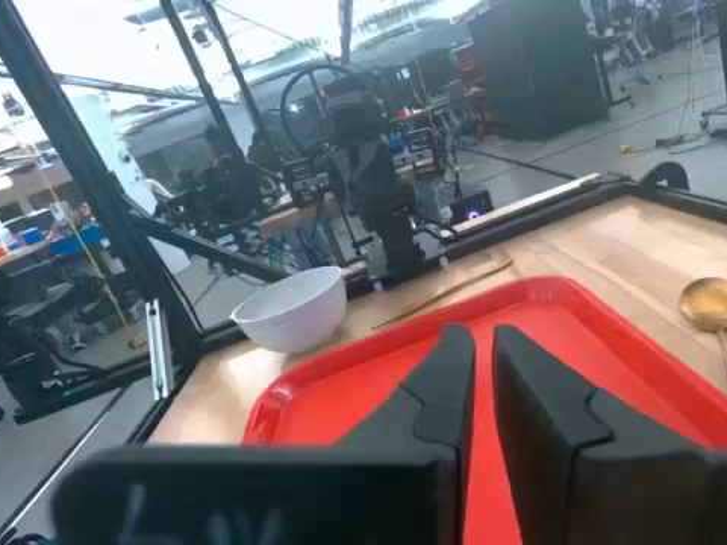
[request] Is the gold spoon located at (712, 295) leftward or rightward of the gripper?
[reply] right
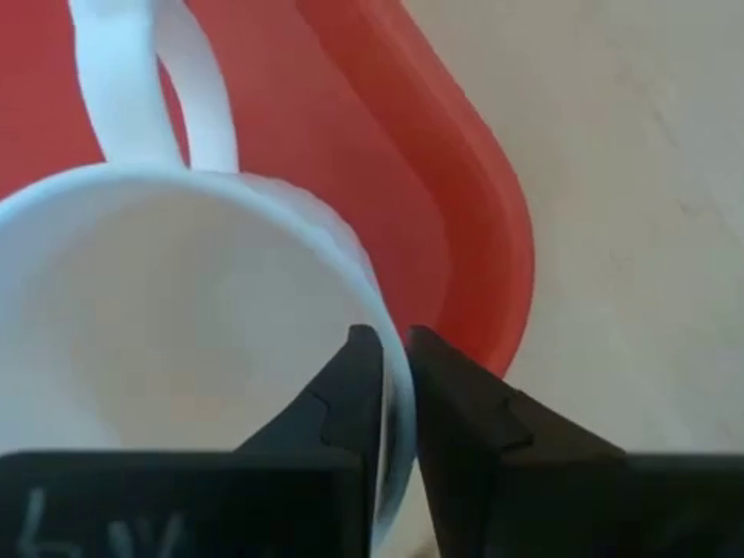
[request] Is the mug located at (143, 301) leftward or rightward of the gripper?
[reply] left
